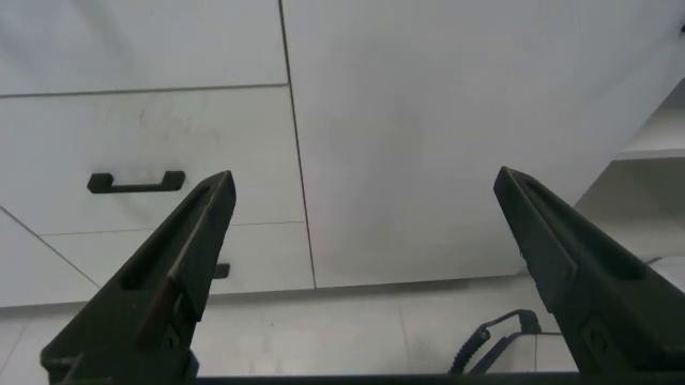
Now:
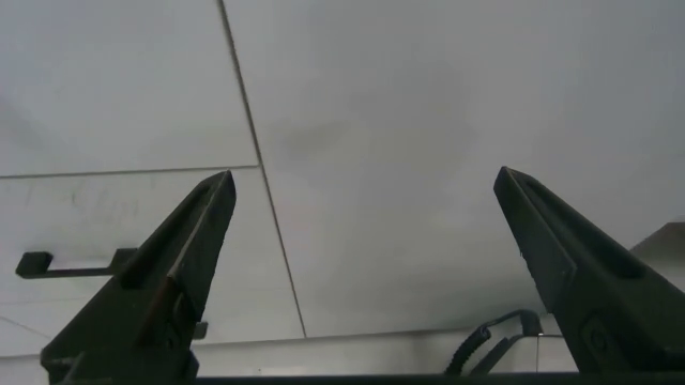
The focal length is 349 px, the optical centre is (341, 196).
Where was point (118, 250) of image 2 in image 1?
[166, 172]
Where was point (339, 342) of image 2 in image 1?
[346, 298]
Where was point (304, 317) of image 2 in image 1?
[316, 257]
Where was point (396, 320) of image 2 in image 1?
[398, 265]
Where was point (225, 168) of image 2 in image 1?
[262, 87]
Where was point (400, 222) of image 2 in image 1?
[400, 148]
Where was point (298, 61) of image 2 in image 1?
out of view
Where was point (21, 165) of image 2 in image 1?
[109, 81]
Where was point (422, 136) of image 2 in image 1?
[415, 59]
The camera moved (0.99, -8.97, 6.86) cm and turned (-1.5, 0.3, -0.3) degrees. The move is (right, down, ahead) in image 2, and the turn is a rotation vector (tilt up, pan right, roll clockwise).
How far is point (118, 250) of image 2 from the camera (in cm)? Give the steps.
In image 1: (166, 172)
Lens distortion: small
Corrected for the turn = (166, 172) rotated by (1.5, -0.3, 0.3) degrees = (163, 162)
Parallax in y = 162 − 250 = -88 px
Pixels from centre = 162 − 196 = -34 px
Depth = (focal length × move down − pixels from centre × move ahead) ÷ parallax = (349 × (-8.97) − (-34) × 6.86) ÷ (-88) = (-3130.53 − (-233.24)) ÷ (-88) = -2897.29 ÷ (-88) = 32.9 cm
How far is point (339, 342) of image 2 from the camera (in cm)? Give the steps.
In image 1: (346, 298)
Lens distortion: small
Corrected for the turn = (346, 298) rotated by (1.5, -0.3, 0.3) degrees = (344, 288)
Parallax in y = 288 − 342 = -54 px
Pixels from centre = 288 − 196 = 92 px
Depth = (focal length × move down − pixels from centre × move ahead) ÷ parallax = (349 × (-8.97) − 92 × 6.86) ÷ (-54) = (-3130.53 − 631.12) ÷ (-54) = -3761.65 ÷ (-54) = 69.7 cm
